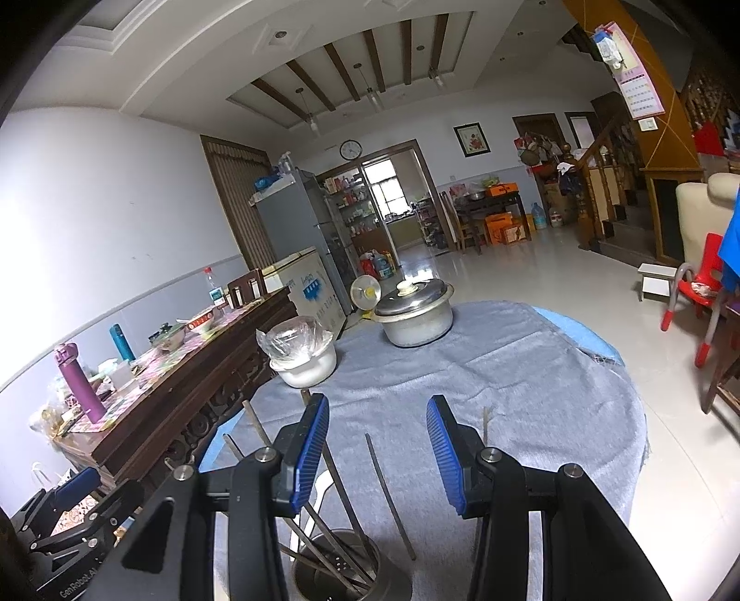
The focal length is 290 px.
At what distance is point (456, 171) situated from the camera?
13.527 feet

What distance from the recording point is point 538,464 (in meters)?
0.276

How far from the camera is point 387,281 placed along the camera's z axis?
4120mm

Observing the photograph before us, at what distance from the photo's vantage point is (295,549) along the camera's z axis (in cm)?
27.4

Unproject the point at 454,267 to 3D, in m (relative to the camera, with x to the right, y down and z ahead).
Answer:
(1.033, -0.755, 3.552)

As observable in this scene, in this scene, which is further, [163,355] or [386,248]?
[386,248]

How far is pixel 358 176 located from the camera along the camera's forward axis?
4.467 meters

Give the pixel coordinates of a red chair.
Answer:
(698, 296)

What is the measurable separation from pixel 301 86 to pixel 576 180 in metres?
3.216

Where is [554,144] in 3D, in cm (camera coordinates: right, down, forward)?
(322.6, -325.8, 357.0)

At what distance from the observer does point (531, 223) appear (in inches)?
157.35

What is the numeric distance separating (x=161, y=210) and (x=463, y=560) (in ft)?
8.013

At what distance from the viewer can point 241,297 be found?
1.638m

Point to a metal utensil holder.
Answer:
(337, 575)

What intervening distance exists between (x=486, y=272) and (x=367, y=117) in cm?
336.5

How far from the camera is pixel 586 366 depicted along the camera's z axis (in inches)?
14.50

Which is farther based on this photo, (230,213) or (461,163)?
(461,163)

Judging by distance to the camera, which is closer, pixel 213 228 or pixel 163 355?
pixel 163 355

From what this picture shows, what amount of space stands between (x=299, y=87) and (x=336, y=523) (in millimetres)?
3728
